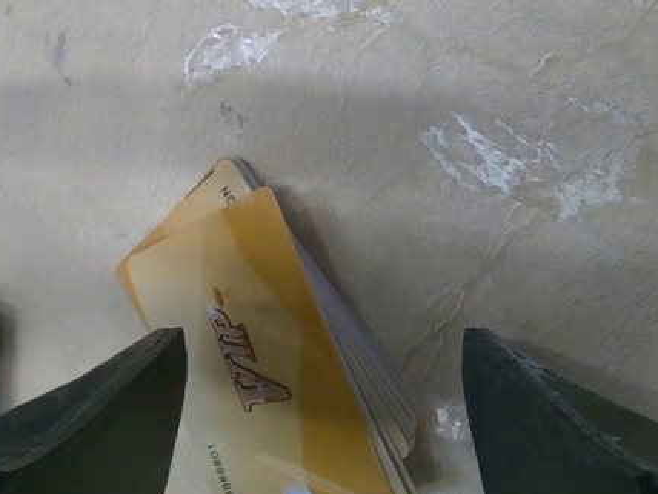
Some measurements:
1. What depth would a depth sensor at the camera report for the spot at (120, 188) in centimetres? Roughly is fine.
about 20 cm
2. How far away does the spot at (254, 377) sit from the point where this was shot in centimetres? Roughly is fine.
about 17 cm
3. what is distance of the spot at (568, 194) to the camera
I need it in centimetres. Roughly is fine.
about 14 cm
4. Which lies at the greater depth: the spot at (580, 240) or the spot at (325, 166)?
the spot at (325, 166)
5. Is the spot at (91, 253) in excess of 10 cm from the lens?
yep
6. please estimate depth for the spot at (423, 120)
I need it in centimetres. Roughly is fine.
about 16 cm
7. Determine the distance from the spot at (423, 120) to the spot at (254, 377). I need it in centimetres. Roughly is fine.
about 8 cm
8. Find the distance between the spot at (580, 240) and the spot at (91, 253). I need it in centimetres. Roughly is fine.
about 15 cm
